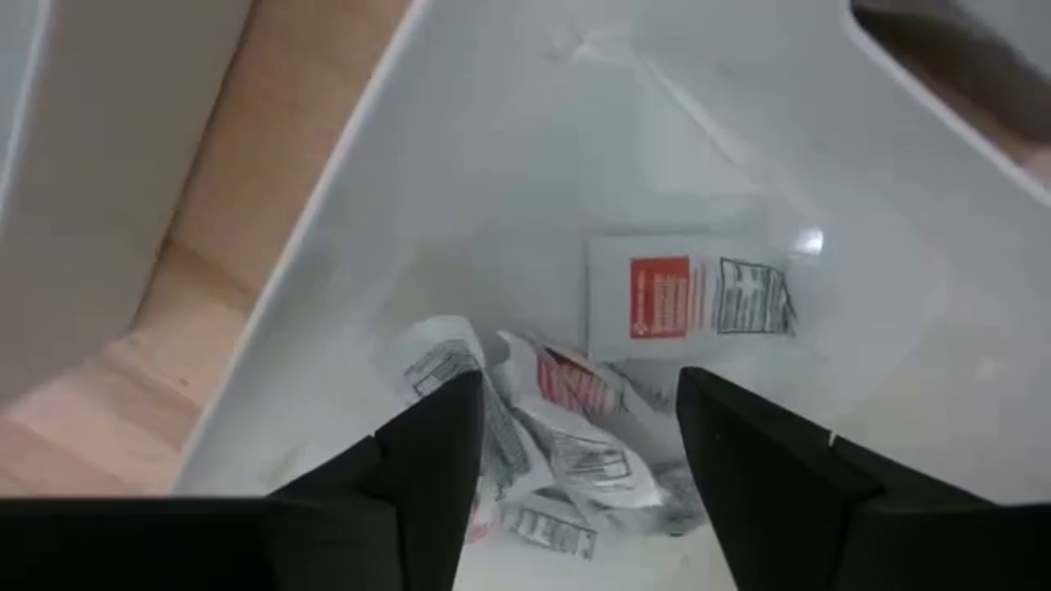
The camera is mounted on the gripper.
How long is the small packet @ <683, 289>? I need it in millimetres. ~52 millimeters
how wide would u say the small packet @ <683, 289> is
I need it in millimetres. ~32 millimeters
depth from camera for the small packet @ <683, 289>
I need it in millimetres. ~137 millimeters
